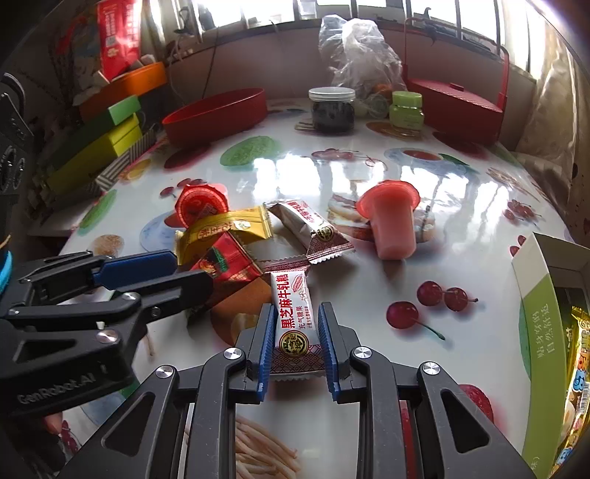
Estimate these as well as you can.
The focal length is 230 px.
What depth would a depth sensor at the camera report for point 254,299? 13.9 centimeters
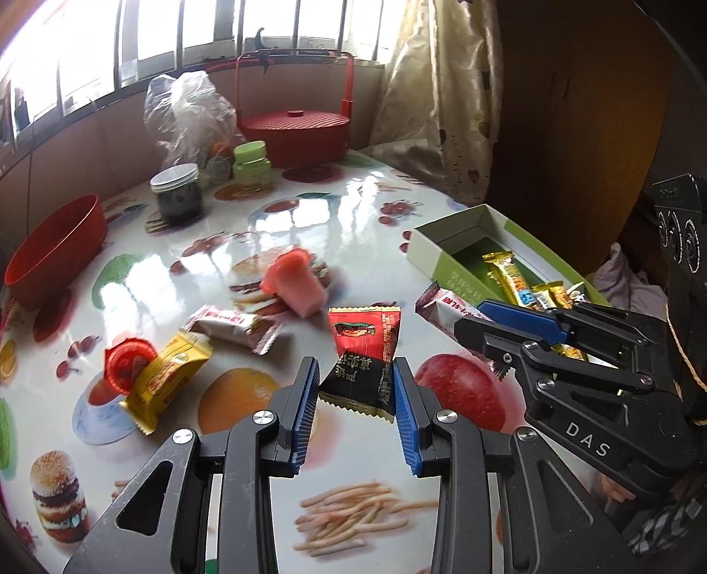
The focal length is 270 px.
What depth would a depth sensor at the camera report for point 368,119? 68.0 centimeters
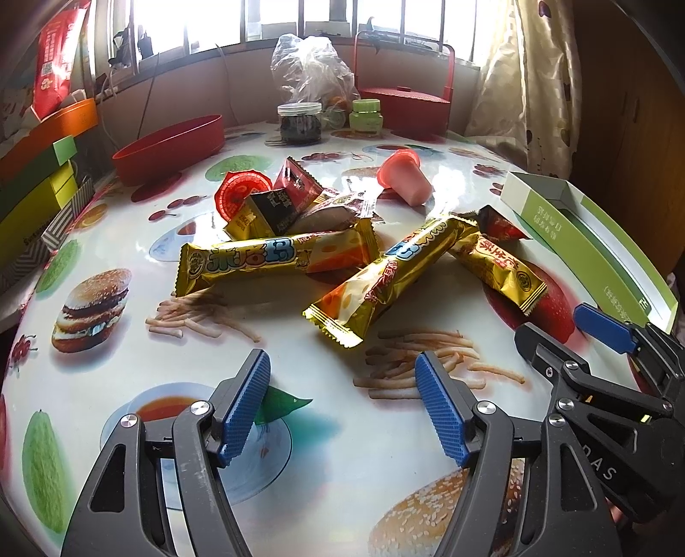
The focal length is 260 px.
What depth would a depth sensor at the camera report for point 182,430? 6.0 centimeters
